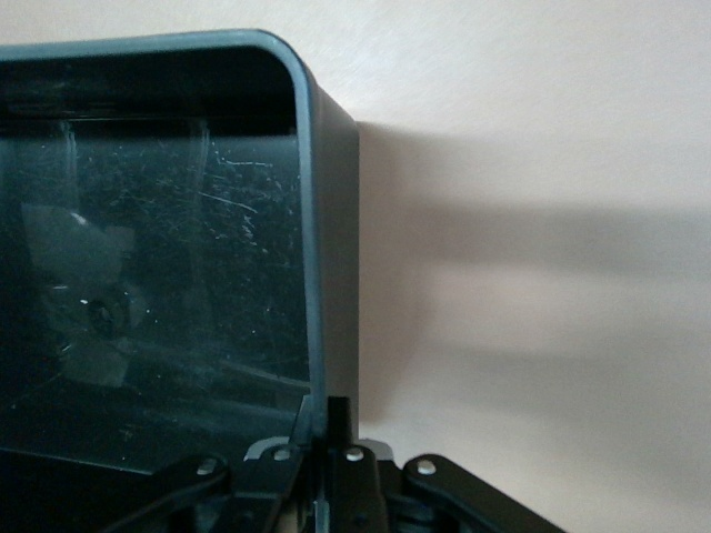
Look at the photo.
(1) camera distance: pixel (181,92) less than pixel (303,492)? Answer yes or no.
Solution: no
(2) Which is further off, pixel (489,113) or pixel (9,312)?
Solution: Looks like pixel (9,312).
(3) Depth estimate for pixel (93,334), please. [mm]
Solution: Roughly 241 mm.
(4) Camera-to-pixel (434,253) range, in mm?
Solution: Maybe 219 mm.
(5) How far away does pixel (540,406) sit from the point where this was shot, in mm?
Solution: Somewhere near 232 mm.
